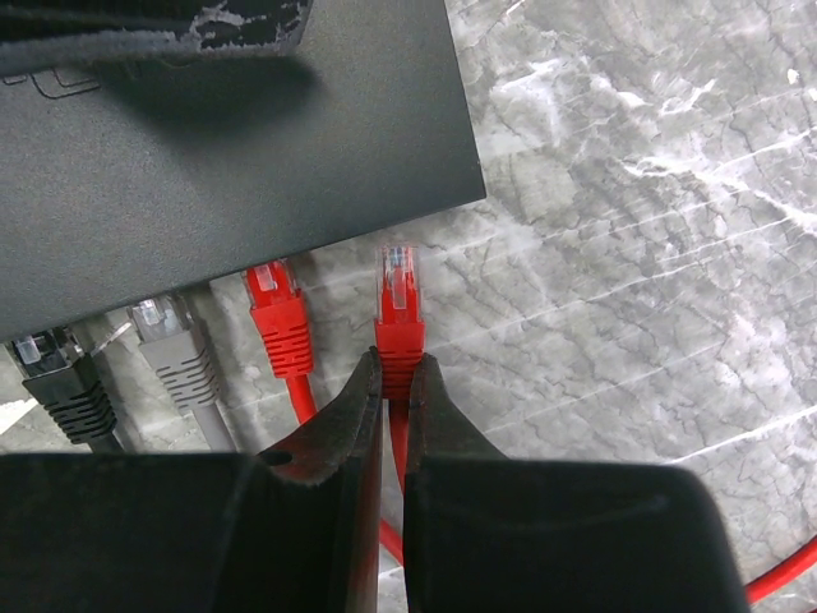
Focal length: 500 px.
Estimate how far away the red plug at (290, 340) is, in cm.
13.3
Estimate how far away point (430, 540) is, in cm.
3.1
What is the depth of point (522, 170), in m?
0.148
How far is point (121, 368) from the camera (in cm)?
14.1
